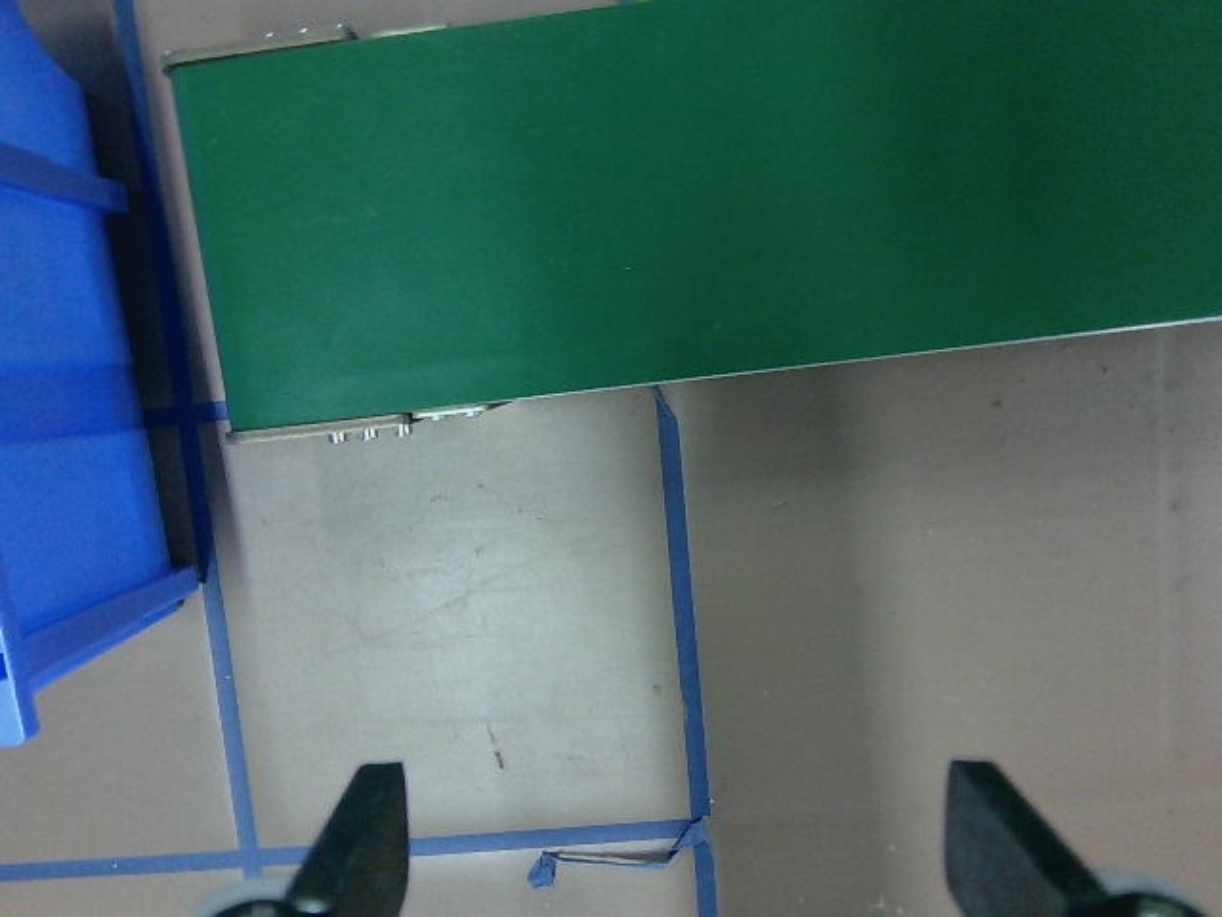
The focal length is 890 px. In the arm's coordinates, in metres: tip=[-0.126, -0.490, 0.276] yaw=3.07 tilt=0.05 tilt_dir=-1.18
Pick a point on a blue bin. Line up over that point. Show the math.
Blue bin: pixel (86, 574)
Where the gripper would land: (659, 538)
Offset right in the image ≈ -0.247 m
Offset up in the image ≈ 0.001 m
Image right, in the arm's axes = (cos(yaw), sin(yaw)) = (cos(3.07), sin(3.07)) = (-0.997, 0.072)
Image up, in the arm's axes = (-sin(yaw), cos(yaw)) = (-0.072, -0.997)
Move = offset right × image right + offset up × image up = -0.247 × (-0.997, 0.072) + 0.001 × (-0.072, -0.997) = (0.246, -0.019) m
New position = tip + move = (-0.126, -0.490) + (0.246, -0.019) = (0.120, -0.509) m
Distance to move = √(0.246² + (-0.019)²) = 0.247 m
Lined up before the move (within 0.02 m)? 0.247 ≥ 0.02, so no
